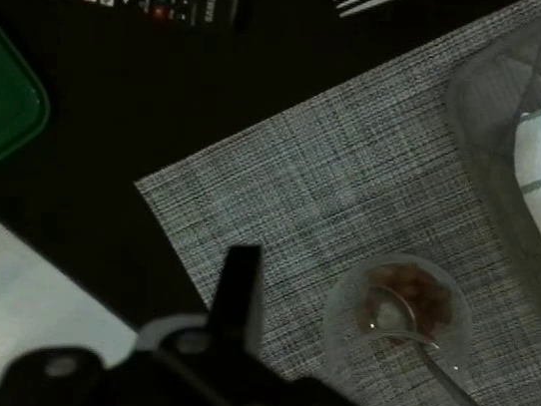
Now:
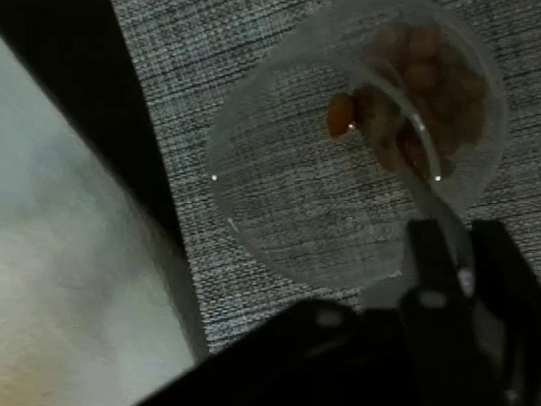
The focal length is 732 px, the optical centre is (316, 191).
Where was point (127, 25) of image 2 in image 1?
[197, 280]
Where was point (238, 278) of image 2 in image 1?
out of view
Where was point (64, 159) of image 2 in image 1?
hidden
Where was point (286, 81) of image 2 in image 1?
[317, 298]
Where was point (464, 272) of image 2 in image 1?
on the gripper
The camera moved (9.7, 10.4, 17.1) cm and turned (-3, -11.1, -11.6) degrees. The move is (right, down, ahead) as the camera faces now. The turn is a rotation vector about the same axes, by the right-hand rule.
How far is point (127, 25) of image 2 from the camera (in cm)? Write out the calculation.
Same point in image 1: (197, 280)
Lens distortion: small
Without the rotation = (197, 280) rotated by (3, 11.1, 11.6) degrees = (328, 229)
Disparity in y = 229 - 25 = 204 px
Pixels from centre = 229 - 191 = 38 px
Depth = (focal length * move down - pixels from centre * move ahead) / disparity = (732 * 10.4 - 38 * 17.1) / 204 = (7612.8 - 649.8) / 204 = 6963 / 204 = 34.1 cm
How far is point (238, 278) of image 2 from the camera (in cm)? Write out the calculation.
Same point in image 1: out of view, so can't triangulate
Depth ≈ 36.4 cm
